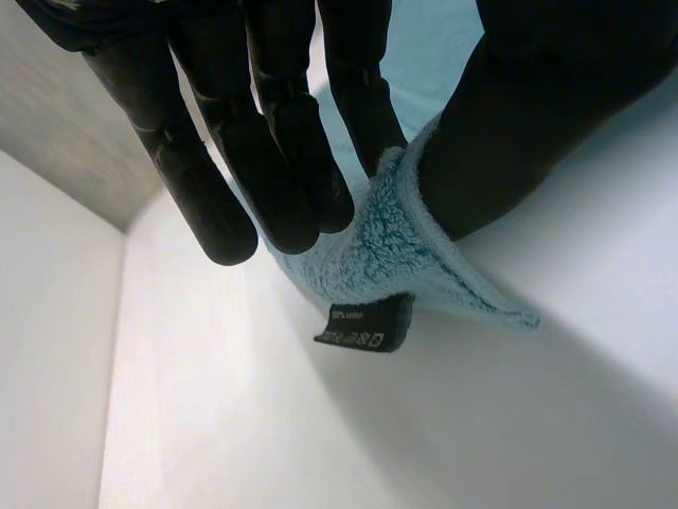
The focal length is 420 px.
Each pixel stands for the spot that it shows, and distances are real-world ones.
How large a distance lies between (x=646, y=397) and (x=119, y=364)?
1.398 feet

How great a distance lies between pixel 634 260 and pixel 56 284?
513mm

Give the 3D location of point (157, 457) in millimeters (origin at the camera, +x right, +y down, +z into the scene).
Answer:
(-129, 141, 291)

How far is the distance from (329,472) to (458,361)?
0.08m

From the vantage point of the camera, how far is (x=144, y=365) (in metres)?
0.38

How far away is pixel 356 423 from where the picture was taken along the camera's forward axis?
208mm

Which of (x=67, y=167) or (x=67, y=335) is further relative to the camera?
(x=67, y=167)

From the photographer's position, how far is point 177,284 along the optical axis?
16.98 inches

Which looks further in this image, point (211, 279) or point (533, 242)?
point (211, 279)

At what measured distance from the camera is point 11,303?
0.38 meters

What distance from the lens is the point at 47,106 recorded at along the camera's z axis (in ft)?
1.90

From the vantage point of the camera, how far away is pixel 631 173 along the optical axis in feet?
0.61

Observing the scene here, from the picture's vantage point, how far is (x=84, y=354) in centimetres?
40.4

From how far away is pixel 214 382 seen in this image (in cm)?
29.6

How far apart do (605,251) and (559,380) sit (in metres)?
0.06

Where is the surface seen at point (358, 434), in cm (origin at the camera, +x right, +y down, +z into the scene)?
(0.9, 8.7, 20.4)

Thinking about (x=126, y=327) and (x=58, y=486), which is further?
(x=126, y=327)

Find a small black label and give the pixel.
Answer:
(366, 323)
